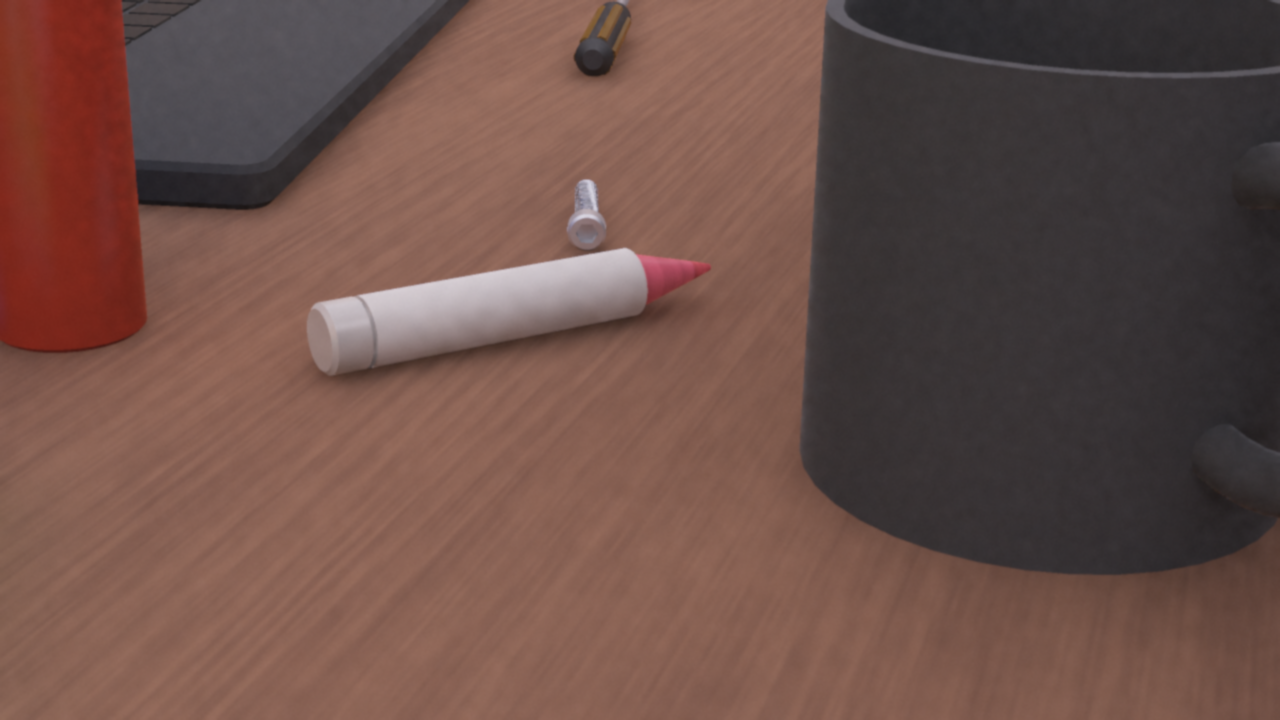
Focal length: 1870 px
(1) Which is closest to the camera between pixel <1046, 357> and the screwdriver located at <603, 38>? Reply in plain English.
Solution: Pixel <1046, 357> is closer.
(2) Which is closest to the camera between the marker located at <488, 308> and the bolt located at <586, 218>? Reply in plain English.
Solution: The marker is closer.
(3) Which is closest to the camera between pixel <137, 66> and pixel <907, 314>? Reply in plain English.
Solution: Pixel <907, 314> is closer.
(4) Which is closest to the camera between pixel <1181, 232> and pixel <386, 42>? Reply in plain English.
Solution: Pixel <1181, 232> is closer.
